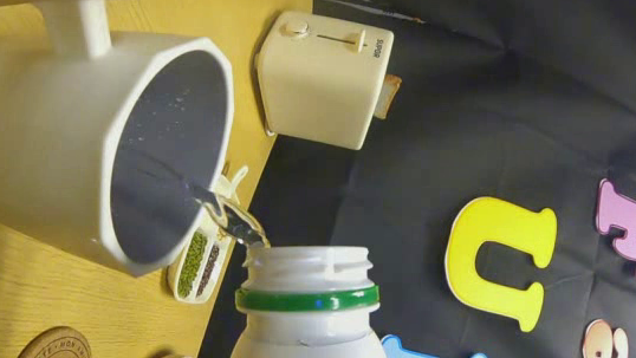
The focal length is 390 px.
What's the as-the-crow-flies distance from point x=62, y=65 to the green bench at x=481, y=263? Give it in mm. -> I don't see the green bench anywhere in the frame.
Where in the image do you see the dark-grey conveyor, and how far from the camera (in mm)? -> I can't find the dark-grey conveyor in this picture.
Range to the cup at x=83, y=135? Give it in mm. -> 75 mm.
